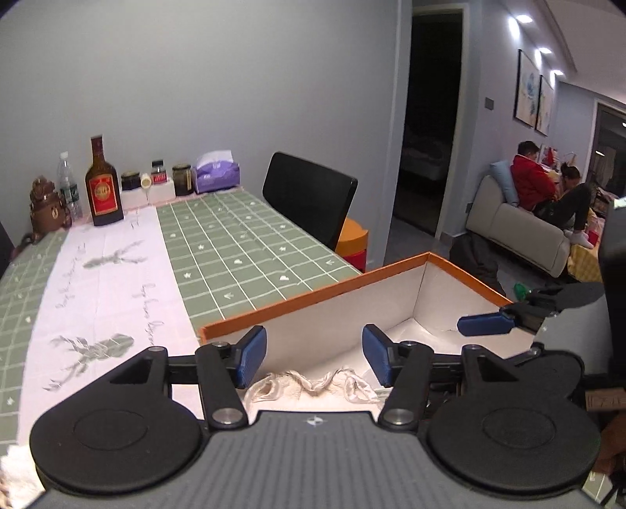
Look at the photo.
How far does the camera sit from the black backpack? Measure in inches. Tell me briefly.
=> Somewhere near 77.8 inches.
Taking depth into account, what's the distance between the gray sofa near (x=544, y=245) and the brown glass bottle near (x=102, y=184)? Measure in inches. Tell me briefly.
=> Close to 103.0 inches.
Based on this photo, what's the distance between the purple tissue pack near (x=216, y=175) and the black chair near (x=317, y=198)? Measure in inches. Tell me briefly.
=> Somewhere around 15.6 inches.
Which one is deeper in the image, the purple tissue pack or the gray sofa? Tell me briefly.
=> The gray sofa is the more distant one.
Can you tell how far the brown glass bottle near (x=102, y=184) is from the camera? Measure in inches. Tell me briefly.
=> Estimated at 24.4 inches.
